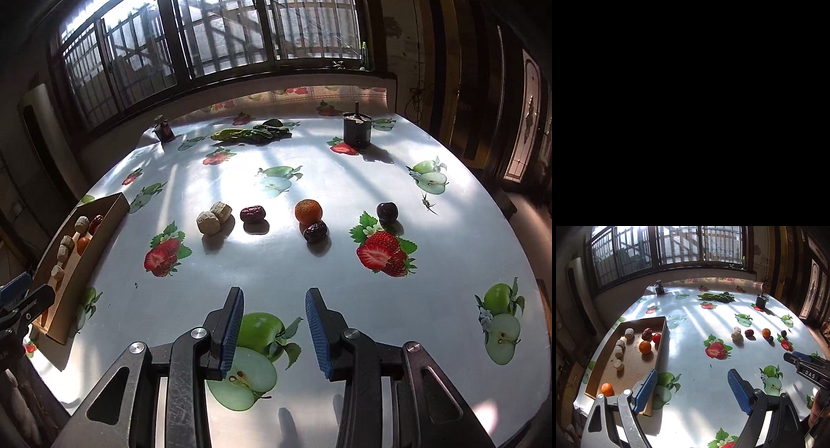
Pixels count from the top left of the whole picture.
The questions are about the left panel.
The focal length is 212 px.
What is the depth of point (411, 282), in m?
0.175
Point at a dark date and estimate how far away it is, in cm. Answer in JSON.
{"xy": [314, 231], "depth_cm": 22.1}
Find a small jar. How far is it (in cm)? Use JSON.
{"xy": [163, 131], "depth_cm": 60.9}
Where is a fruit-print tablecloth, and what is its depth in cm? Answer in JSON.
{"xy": [345, 276], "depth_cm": 19.6}
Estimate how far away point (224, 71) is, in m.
1.063
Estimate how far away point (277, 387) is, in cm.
13.7
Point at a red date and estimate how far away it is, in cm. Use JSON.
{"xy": [253, 214], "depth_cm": 25.4}
